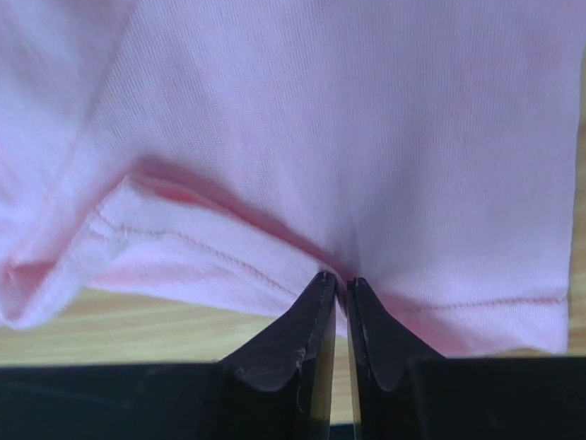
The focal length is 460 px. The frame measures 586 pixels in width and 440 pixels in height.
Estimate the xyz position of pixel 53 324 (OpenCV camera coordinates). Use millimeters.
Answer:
(-98, 43, 196)

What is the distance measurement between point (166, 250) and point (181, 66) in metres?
0.061

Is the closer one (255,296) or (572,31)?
(572,31)

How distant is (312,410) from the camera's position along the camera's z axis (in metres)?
0.079

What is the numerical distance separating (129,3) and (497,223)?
0.111m

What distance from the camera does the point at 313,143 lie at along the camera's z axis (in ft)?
0.397

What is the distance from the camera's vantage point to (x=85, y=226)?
0.483 ft

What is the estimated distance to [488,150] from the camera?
11.5 cm

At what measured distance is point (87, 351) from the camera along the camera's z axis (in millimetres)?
209

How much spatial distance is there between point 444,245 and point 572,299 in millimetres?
58

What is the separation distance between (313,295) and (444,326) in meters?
0.065

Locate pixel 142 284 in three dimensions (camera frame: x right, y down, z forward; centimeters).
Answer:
(-5.2, 2.3, 16.6)

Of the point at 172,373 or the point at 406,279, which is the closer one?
the point at 172,373

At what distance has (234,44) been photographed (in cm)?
10.7

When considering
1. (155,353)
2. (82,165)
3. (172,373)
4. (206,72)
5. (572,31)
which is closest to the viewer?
(172,373)

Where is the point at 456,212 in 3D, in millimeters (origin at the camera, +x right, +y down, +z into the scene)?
(48, -2, 130)

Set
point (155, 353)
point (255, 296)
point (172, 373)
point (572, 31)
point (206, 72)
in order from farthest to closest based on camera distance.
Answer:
point (155, 353) → point (255, 296) → point (206, 72) → point (572, 31) → point (172, 373)

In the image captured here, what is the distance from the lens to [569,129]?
10.7 centimetres

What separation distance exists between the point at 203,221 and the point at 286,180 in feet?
0.095

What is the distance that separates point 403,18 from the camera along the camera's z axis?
0.316ft

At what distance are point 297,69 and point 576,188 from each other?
8.2cm

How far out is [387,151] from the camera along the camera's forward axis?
0.119 meters
